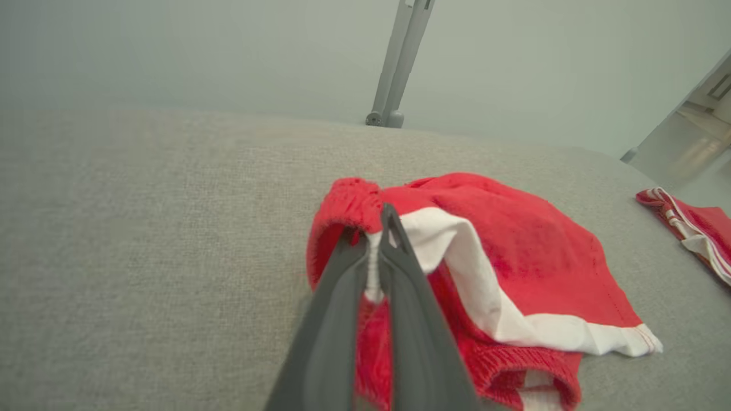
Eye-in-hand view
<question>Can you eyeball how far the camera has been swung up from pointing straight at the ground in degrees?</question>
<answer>47°.</answer>
